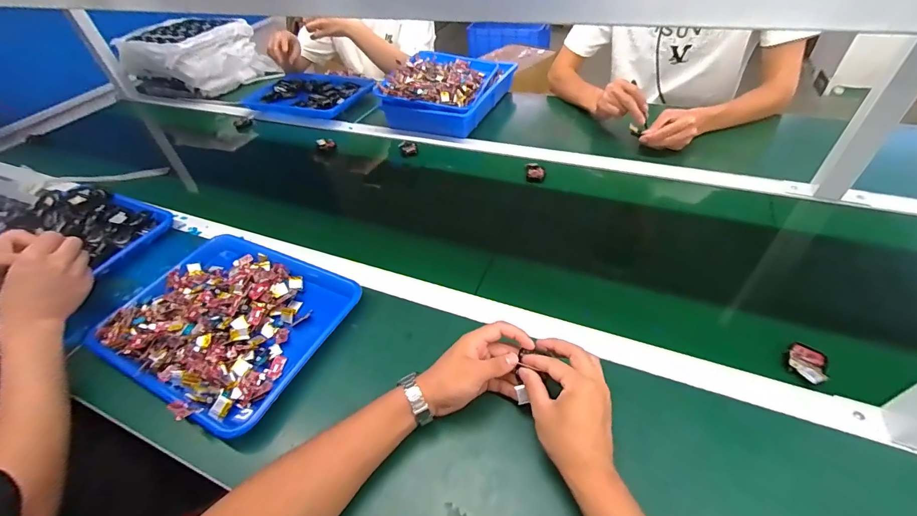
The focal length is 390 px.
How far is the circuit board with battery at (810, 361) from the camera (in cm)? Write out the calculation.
Endpoints: (787, 351), (828, 378)
True size ≈ 5.8 cm
Size in pixels = √((828 − 787)² + (378 − 351)²) = 49 px
Distance = focal length × true size ÷ size in pixels = 390 × 5.8 ÷ 49 = 46.2 cm
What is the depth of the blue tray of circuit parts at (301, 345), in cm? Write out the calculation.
Endpoints: (280, 252), (158, 398)
True size ≈ 28.0 cm
Size in pixels = √((280 − 158)² + (398 − 252)²) = 190 px
Distance = focal length × true size ÷ size in pixels = 390 × 28.0 ÷ 190 = 57.5 cm
